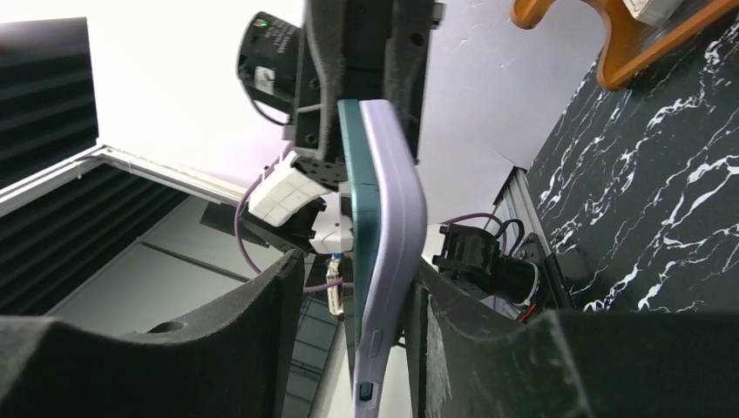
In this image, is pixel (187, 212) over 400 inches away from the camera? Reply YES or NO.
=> NO
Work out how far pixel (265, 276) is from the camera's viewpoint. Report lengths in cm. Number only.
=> 11.0
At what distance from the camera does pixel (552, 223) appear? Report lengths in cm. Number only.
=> 56.0
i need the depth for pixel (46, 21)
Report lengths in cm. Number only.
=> 199.7
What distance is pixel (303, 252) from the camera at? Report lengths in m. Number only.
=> 0.565
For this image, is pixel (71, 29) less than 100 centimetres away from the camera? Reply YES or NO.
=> NO
